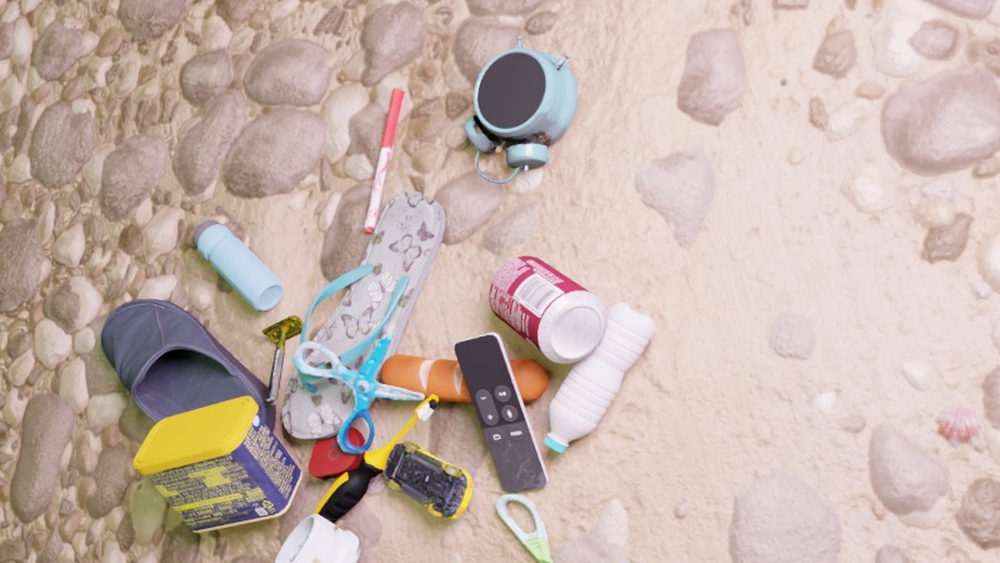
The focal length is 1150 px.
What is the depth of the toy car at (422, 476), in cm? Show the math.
Opposite edges: (386, 459), (469, 503)
True size parallel to the image plane ≈ 8.7 cm
Size in the image = √((469 − 386)² + (503 − 459)²) = 94 px
Distance = focal length × true size ÷ size in the image = 1150 × 8.7 ÷ 94 = 106.4 cm
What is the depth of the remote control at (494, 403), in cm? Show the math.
Opposite edges: (475, 337), (528, 492)
True size parallel to the image plane ≈ 14.4 cm
Size in the image = √((528 − 475)² + (492 − 337)²) = 164 px
Distance = focal length × true size ÷ size in the image = 1150 × 14.4 ÷ 164 = 101.0 cm
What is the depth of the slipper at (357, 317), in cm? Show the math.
Opposite edges: (427, 197), (290, 437)
True size parallel to the image plane ≈ 26.6 cm
Size in the image = √((427 − 290)² + (437 − 197)²) = 276 px
Distance = focal length × true size ÷ size in the image = 1150 × 26.6 ÷ 276 = 110.8 cm
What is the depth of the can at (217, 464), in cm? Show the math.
Opposite edges: (154, 486), (287, 449)
True size parallel to the image plane ≈ 13.9 cm
Size in the image = √((287 − 154)² + (486 − 449)²) = 138 px
Distance = focal length × true size ÷ size in the image = 1150 × 13.9 ÷ 138 = 115.8 cm
